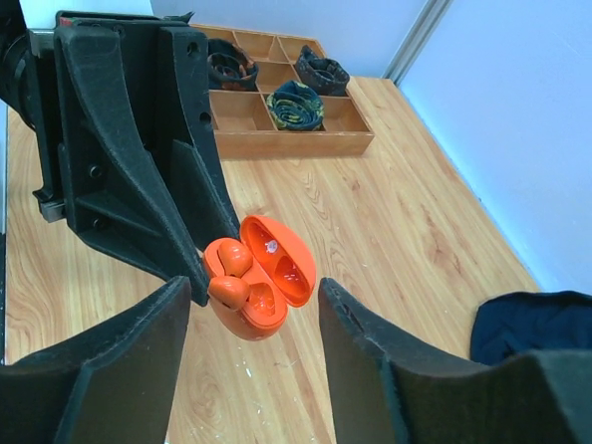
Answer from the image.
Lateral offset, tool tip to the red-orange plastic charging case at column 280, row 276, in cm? Roughly 1.1 cm to the right for the red-orange plastic charging case at column 280, row 276.
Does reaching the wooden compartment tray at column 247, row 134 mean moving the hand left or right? left
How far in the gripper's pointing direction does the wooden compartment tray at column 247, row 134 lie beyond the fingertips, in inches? Close to 14.4 in.
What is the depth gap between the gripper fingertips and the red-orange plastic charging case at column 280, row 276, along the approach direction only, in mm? About 16 mm.
